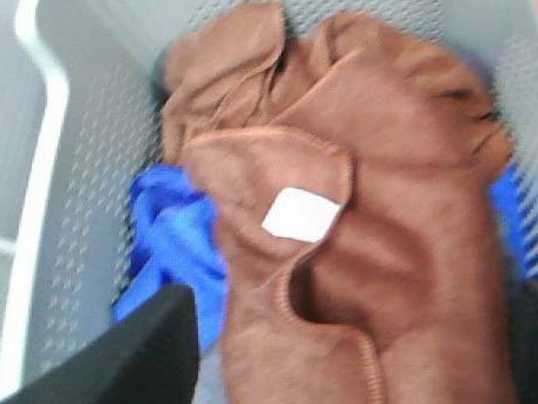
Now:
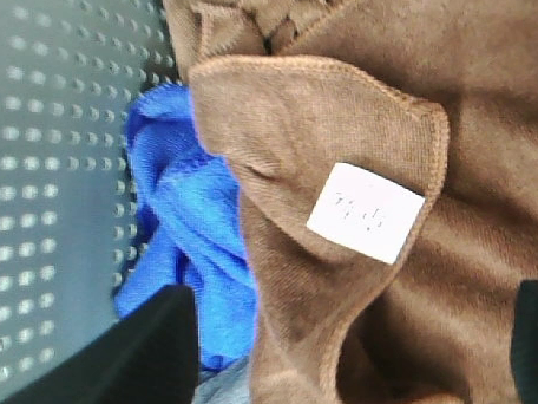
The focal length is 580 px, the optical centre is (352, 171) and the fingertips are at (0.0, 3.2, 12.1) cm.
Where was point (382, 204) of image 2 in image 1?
[311, 209]
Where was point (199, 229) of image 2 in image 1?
[185, 247]
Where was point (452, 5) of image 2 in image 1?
[349, 110]
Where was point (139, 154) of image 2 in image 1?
[141, 203]
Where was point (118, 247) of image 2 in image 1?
[115, 275]
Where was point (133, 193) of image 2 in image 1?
[129, 237]
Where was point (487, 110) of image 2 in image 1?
[374, 165]
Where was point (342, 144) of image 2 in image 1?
[285, 180]
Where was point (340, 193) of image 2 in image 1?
[284, 204]
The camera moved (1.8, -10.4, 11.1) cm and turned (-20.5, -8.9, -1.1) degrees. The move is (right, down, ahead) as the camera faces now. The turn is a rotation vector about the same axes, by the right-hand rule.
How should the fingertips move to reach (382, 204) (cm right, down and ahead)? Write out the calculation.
Same point in image 1: (311, 209)
Lens distortion: small
Corrected for the turn = (311, 209) rotated by (20.5, 8.9, 1.1) degrees = (404, -4)
Shift in y = -4 - 204 = -208 px
Pixels from centre = -4 - 171 = -175 px
Depth = (focal length · move down - pixels from centre · move ahead) / shift = (580 · (-10.4) - (-175) · 11.1) / (-208) = (-6032 - (-1942.5)) / (-208) = -4089.5 / (-208) = 19.7 cm
Right of the camera = (x - centre x) · depth / focal length = (382 - 352) · 19.7 / 580 = 1.0 cm
Down from the camera = (y - centre y) · depth / focal length = (204 - 171) · 19.7 / 580 = 1.1 cm
Offset = (right, down, depth) - fingertips = (1.0, 1.1, 19.7) - (0.0, 3.2, 12.1) = (1.0, -2.1, 7.6) cm
Between the fingers? no
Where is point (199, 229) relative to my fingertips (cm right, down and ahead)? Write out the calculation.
Same point in image 1: (185, 247)
Lens distortion: small
Corrected for the turn = (185, 247) rotated by (20.5, 8.9, 1.1) degrees = (278, 35)
Shift in y = 35 - 229 = -194 px
Pixels from centre = 35 - 171 = -136 px
Depth = (focal length · move down - pixels from centre · move ahead) / shift = (580 · (-10.4) - (-136) · 11.1) / (-194) = (-6032 - (-1509.6)) / (-194) = -4522.4 / (-194) = 23.3 cm
Right of the camera = (x - centre x) · depth / focal length = (199 - 352) · 23.3 / 580 = -6.1 cm
Down from the camera = (y - centre y) · depth / focal length = (229 - 171) · 23.3 / 580 = 2.3 cm
Offset = (right, down, depth) - fingertips = (-6.1, 2.3, 23.3) - (0.0, 3.2, 12.1) = (-6.1, -0.9, 11.2) cm
Between the fingers? no
